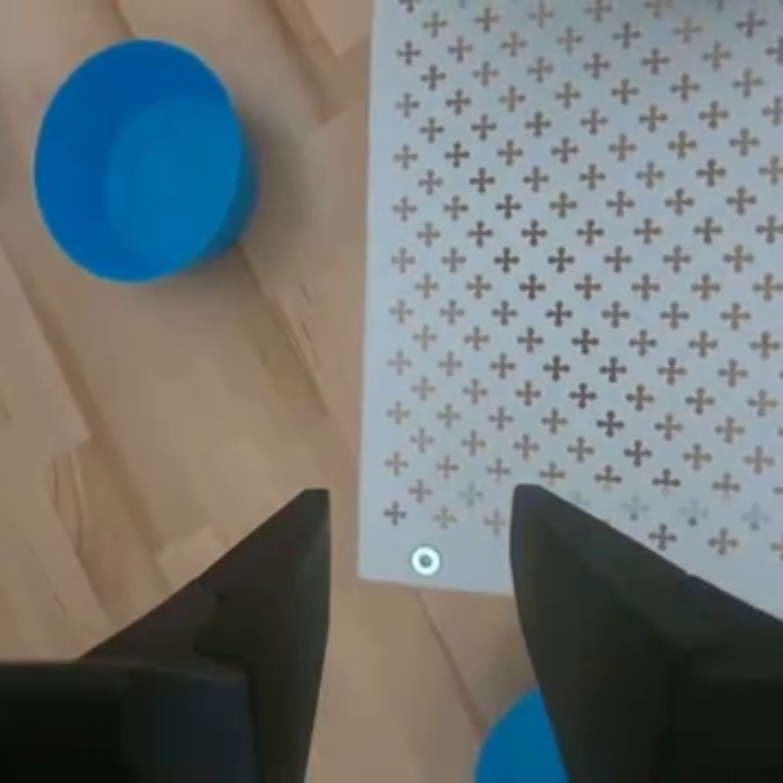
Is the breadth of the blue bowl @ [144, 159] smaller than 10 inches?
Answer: Yes.
